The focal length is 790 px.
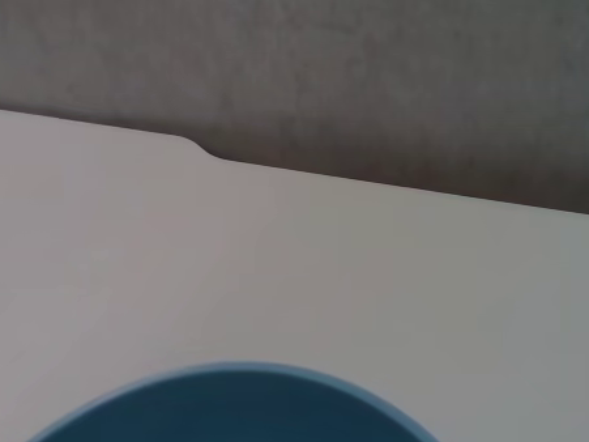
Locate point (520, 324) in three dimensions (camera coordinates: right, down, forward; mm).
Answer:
(120, 55, 418)

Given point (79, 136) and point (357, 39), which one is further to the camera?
point (79, 136)

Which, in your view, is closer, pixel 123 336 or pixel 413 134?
pixel 123 336

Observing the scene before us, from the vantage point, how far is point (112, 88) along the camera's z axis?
65.9 cm

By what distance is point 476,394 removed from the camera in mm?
381

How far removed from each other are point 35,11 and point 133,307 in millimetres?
304

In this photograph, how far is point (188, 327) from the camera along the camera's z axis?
44.3 cm

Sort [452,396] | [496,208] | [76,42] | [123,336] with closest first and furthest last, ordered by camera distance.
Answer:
[452,396] < [123,336] < [496,208] < [76,42]

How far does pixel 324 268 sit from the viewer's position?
476 millimetres

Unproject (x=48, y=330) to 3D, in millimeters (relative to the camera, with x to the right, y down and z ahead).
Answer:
(-139, 62, 454)

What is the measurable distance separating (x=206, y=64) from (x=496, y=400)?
1.133 feet

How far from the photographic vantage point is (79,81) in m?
0.671

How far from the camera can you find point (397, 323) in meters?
0.429

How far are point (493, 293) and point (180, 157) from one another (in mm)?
276

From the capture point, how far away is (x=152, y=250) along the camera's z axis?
0.511 metres

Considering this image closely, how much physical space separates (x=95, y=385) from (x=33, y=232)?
6.60 inches

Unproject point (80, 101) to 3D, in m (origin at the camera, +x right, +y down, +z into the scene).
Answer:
(-0.182, -0.102, 0.685)

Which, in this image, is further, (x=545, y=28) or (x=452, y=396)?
(x=545, y=28)

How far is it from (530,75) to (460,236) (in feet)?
0.367

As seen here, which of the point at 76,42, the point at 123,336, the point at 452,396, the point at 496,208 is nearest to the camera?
the point at 452,396

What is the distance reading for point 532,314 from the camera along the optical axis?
1.392 feet

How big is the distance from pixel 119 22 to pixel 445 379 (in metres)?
0.383

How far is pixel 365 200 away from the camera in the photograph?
0.536 m
